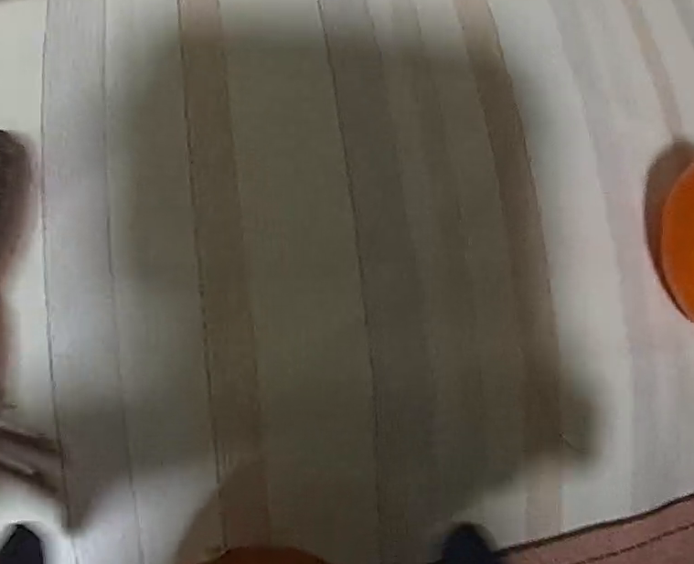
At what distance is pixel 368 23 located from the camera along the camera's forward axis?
15.3 centimetres

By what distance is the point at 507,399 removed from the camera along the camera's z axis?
14.6 centimetres

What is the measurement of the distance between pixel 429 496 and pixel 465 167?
0.088 meters

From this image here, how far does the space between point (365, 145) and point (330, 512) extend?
0.094m

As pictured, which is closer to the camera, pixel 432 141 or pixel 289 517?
pixel 289 517

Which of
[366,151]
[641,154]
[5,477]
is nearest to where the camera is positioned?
[5,477]

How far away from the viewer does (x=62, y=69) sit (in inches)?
5.10

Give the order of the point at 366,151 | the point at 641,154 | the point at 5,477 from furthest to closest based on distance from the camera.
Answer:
the point at 641,154 > the point at 366,151 > the point at 5,477

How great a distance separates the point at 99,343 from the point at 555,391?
0.122 meters

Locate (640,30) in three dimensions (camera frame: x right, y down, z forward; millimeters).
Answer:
(119, -102, 185)

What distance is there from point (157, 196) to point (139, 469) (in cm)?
6.6

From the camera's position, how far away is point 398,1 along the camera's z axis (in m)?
0.157

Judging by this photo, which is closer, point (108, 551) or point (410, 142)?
point (108, 551)

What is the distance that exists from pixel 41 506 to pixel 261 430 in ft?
0.190

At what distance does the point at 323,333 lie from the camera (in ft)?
0.445

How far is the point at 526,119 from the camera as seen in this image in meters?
0.161

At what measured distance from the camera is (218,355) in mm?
129

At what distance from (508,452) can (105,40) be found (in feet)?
0.511

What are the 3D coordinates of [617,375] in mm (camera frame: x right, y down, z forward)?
(84, 25, 157)

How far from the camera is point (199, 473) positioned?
12.3 centimetres

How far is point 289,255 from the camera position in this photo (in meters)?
0.136

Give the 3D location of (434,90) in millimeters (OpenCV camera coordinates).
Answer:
(27, -55, 154)

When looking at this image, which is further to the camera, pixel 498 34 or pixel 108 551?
pixel 498 34
